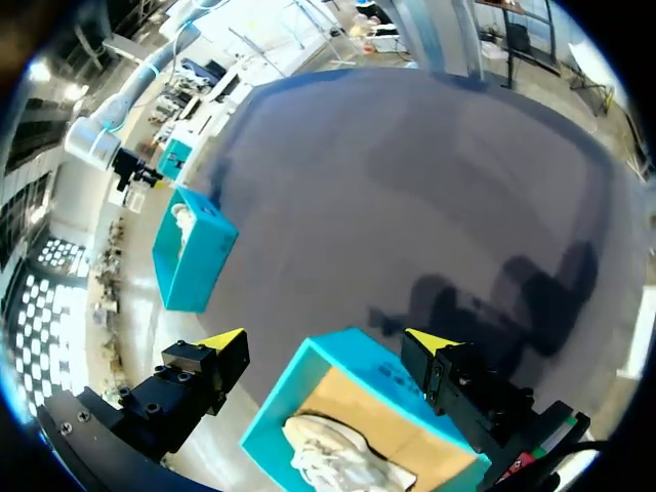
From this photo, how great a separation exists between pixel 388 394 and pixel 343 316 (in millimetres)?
189

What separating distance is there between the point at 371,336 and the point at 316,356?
0.109 meters

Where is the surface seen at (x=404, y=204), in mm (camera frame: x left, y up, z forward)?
(-138, 82, 358)

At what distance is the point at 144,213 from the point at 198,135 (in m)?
5.959

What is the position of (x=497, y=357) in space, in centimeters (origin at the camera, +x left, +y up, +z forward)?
(-26.2, -16.2, 22.2)

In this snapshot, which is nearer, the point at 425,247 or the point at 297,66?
the point at 425,247

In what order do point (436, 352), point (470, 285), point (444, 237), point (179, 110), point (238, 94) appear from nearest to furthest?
1. point (436, 352)
2. point (470, 285)
3. point (444, 237)
4. point (238, 94)
5. point (179, 110)

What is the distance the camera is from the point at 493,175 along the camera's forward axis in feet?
0.917

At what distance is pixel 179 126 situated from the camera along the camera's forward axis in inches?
111.28

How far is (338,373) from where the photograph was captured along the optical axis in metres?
0.344

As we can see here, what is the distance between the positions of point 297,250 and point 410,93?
47.0 cm

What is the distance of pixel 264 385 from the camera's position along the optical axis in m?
0.420

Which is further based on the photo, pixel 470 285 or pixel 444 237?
pixel 444 237

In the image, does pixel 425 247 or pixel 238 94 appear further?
pixel 238 94

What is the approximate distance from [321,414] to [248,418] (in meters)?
1.717

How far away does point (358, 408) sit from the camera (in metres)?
0.309

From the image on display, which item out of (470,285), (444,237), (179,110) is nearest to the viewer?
(470,285)

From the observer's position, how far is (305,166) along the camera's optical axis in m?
0.500

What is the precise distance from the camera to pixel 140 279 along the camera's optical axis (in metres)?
3.842

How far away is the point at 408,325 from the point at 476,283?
126 mm

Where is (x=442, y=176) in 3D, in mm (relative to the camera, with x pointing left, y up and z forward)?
(-207, 132, 330)

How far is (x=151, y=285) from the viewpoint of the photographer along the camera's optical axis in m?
3.243

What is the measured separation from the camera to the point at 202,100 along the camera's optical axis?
3737mm
